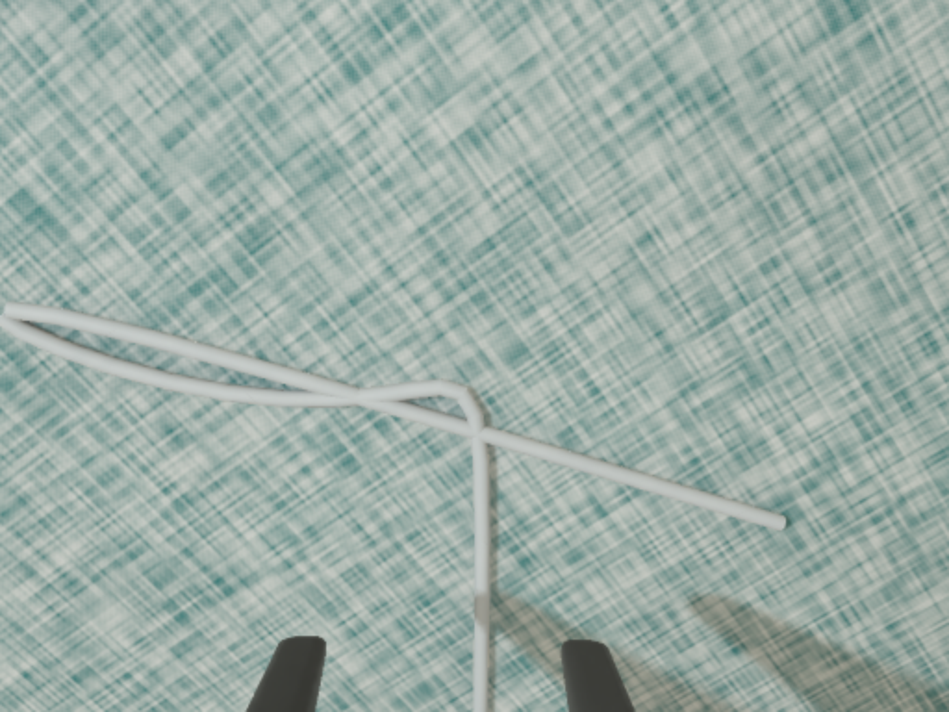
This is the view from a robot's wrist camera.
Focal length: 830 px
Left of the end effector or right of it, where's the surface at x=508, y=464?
Right.
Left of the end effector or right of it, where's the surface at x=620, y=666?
Right.
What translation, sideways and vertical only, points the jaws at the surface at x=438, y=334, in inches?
0.0 inches to the left / 1.3 inches up.
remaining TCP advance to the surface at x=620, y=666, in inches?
~1.5 inches.
